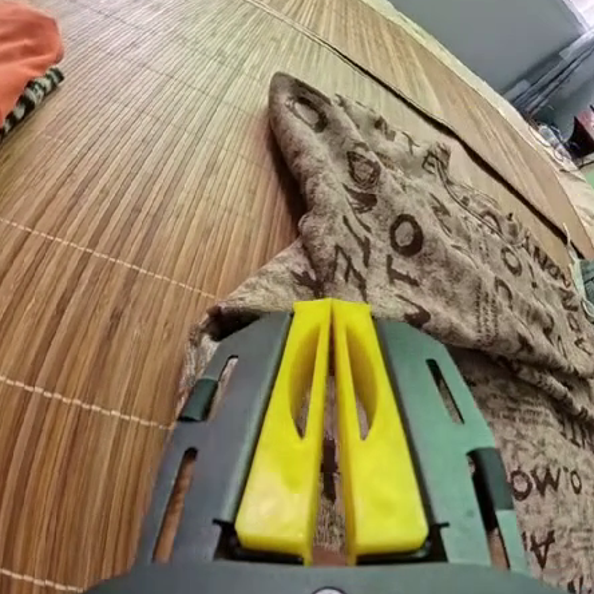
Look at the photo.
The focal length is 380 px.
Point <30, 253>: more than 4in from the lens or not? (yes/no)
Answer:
yes
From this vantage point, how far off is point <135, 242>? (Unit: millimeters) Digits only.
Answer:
218
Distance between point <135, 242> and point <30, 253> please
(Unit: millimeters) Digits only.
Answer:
63
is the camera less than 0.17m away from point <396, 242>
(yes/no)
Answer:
no
